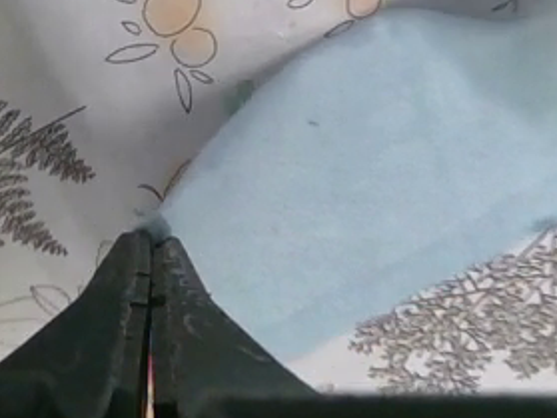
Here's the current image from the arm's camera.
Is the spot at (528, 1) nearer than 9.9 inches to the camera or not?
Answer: yes
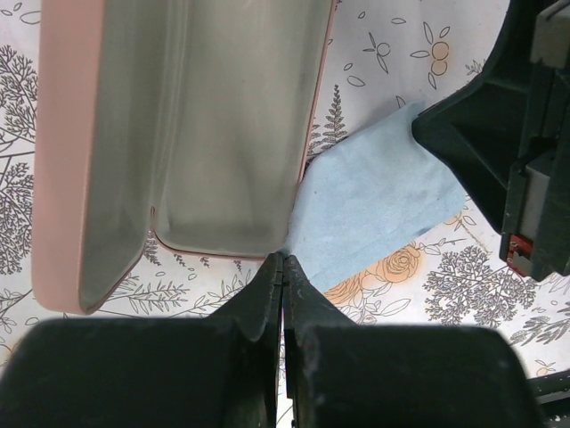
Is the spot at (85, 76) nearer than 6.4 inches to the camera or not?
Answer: yes
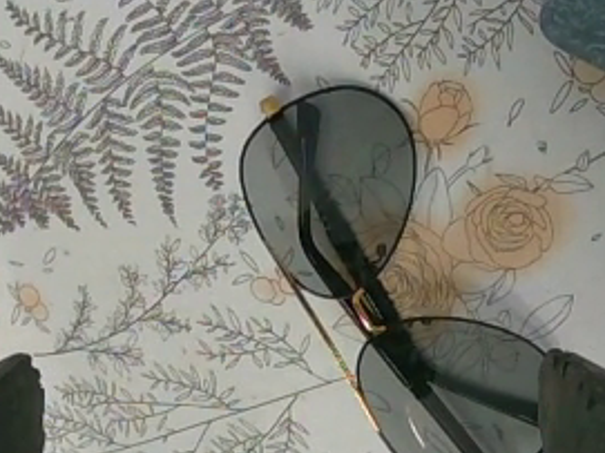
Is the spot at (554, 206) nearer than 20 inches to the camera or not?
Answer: yes
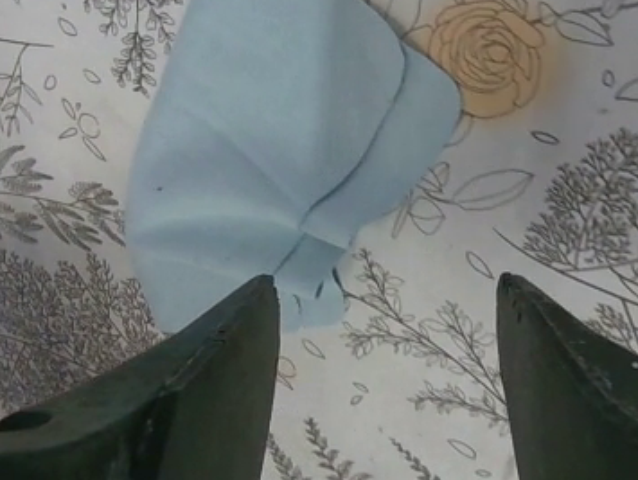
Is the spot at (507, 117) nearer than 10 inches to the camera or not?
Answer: yes
